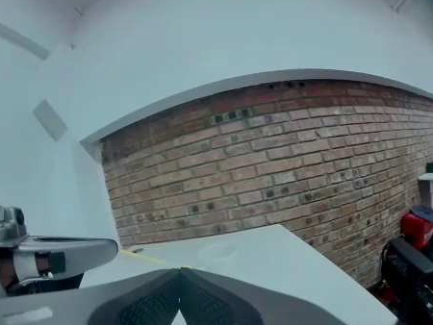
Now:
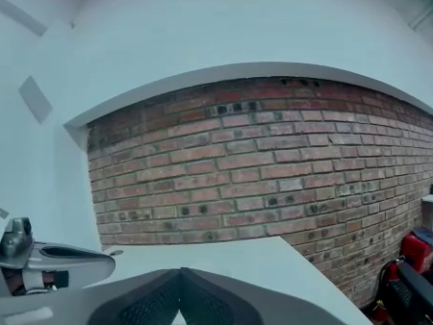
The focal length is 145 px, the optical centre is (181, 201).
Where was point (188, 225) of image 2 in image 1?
[198, 221]
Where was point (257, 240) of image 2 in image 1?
[259, 229]
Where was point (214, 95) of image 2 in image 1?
[210, 106]
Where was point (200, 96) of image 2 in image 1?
[199, 108]
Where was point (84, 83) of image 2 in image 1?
[94, 103]
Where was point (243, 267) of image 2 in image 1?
[248, 249]
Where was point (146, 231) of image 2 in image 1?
[162, 229]
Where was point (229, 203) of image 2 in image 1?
[232, 199]
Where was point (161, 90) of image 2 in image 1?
[165, 107]
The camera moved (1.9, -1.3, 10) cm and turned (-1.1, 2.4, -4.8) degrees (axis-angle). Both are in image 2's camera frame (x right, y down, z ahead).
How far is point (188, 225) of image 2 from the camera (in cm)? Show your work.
In image 1: (198, 221)
Lens distortion: small
With the camera's turn undone = (198, 221) rotated by (1.1, -2.4, 4.8) degrees = (190, 219)
Shift in y = 219 - 225 = -6 px, too small to triangulate
Depth by eye ≈ 62.4 cm
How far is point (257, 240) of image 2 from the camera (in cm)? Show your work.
In image 1: (259, 229)
Lens distortion: too large to triangulate
Depth by eye ≈ 53.9 cm
